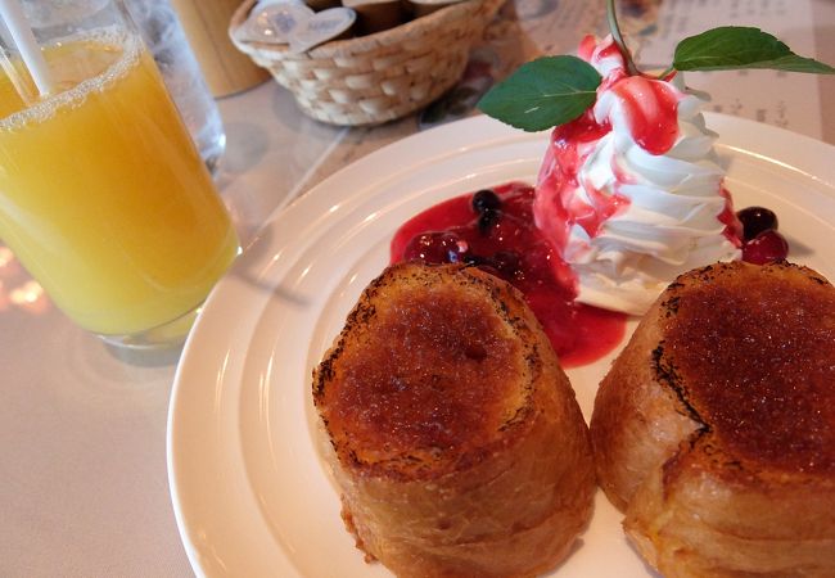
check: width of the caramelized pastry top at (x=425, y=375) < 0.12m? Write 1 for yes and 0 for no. 1
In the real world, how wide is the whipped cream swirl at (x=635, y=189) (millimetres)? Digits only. 56
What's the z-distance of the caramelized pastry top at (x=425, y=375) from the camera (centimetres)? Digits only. 24.4
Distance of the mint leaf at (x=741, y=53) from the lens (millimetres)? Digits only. 270
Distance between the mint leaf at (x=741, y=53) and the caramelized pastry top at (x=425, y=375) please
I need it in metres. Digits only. 0.125
